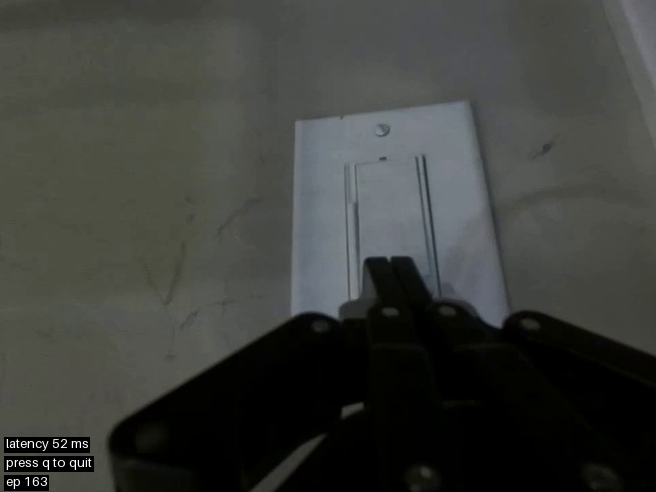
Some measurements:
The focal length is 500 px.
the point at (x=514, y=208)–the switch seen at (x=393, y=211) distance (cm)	4.8
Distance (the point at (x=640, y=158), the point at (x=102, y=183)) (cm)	23.9
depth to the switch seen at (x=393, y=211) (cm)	21.2
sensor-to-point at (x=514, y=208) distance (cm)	20.7
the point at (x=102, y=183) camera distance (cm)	24.3
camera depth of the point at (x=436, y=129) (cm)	22.5
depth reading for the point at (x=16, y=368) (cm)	20.9
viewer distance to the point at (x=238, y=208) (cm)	22.6
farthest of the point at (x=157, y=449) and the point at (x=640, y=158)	point at (x=640, y=158)
